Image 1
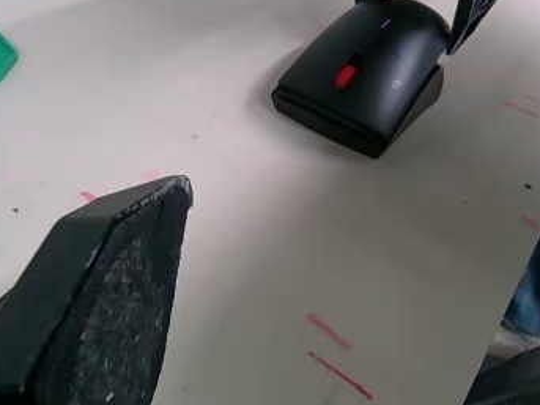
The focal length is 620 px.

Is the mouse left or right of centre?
Right
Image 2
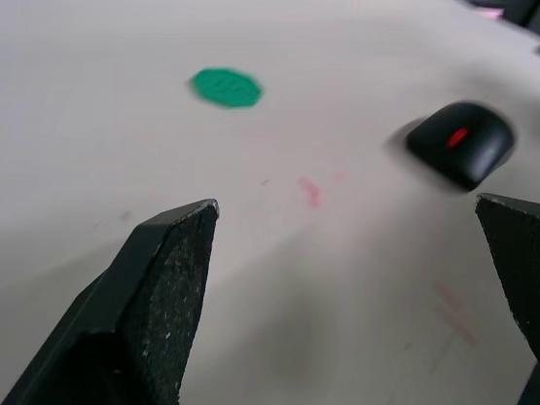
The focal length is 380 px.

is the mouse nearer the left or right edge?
Right
